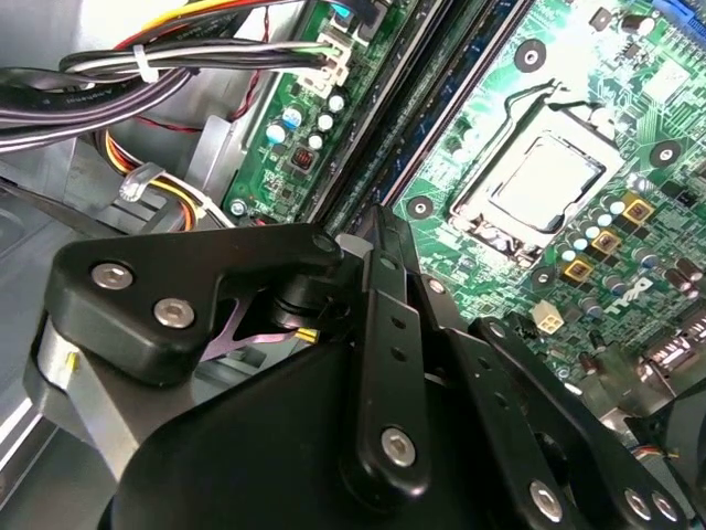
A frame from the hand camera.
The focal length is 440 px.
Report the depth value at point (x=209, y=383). 0.263 meters
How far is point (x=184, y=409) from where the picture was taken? 0.068 meters
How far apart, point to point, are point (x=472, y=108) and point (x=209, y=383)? 0.210 meters
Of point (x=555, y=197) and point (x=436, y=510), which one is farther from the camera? point (x=555, y=197)
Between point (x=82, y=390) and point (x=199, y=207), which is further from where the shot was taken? point (x=199, y=207)
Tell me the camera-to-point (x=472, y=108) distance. 0.180 meters
